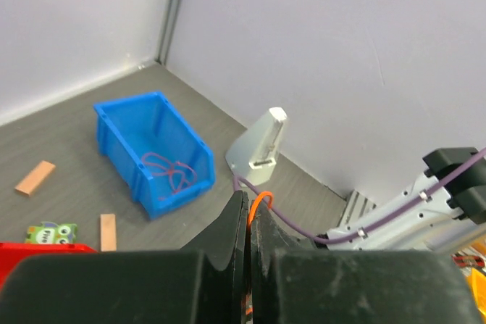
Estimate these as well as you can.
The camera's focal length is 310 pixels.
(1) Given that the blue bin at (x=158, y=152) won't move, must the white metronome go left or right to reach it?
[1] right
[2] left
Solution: 2
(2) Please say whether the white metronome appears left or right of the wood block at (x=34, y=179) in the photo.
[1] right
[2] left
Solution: 1
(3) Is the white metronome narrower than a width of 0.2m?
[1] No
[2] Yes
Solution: 2
